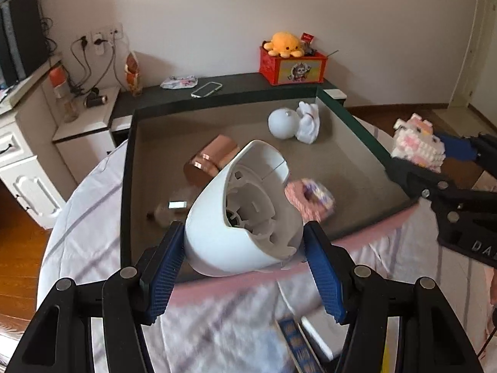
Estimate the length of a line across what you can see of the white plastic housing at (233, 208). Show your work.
True size ≈ 4.5 cm
Opposite edges: (188, 215), (288, 201)
Size in the image = √((288 − 188)² + (215 − 201)²) = 101 px
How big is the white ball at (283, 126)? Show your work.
True size ≈ 4.2 cm
Opposite edges: (283, 108), (283, 139)
Size in the image = 139 − 108 = 31 px
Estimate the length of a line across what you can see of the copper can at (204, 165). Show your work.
True size ≈ 6.4 cm
Opposite edges: (188, 182), (231, 139)
Size in the image = √((231 − 188)² + (182 − 139)²) = 61 px
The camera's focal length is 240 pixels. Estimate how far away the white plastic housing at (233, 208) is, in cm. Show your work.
Distance from the camera = focal length × true size ÷ size in the image = 240 × 4.5 ÷ 101 = 10.7 cm
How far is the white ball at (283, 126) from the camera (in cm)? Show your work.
Distance from the camera = focal length × true size ÷ size in the image = 240 × 4.2 ÷ 31 = 32.5 cm
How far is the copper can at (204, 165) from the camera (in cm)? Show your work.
Distance from the camera = focal length × true size ÷ size in the image = 240 × 6.4 ÷ 61 = 25.2 cm
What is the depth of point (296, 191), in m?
0.23
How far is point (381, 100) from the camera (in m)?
1.76
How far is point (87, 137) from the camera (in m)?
0.85
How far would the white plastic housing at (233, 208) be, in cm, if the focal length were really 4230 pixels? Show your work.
Distance from the camera = focal length × true size ÷ size in the image = 4230 × 4.5 ÷ 101 = 188.5 cm
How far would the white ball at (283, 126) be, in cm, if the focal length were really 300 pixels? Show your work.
Distance from the camera = focal length × true size ÷ size in the image = 300 × 4.2 ÷ 31 = 40.6 cm
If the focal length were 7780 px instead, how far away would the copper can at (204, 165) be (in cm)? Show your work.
Distance from the camera = focal length × true size ÷ size in the image = 7780 × 6.4 ÷ 61 = 816.3 cm
